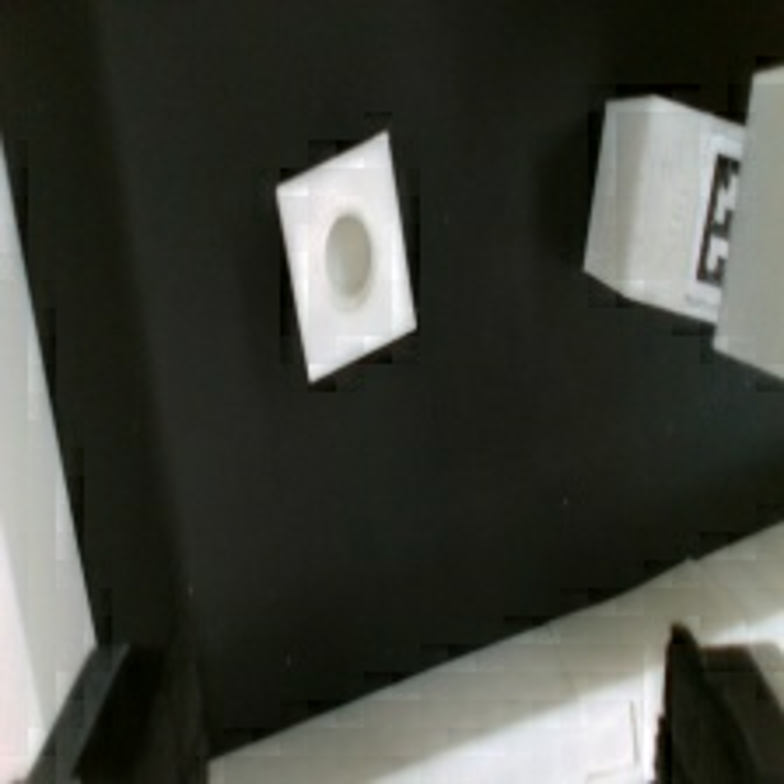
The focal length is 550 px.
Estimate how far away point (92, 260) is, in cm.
17.6
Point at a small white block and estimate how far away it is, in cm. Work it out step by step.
Position in the image: (341, 222)
Endpoints: (292, 266), (403, 248)
Size in pixels = √((403 − 292)² + (266 − 248)²) = 112 px
Real size ≈ 3.0 cm
Depth = focal length × real size ÷ size in pixels = 550 × 3.0 ÷ 112 = 14.7 cm
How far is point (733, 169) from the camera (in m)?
0.149
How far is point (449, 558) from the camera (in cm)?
19.1
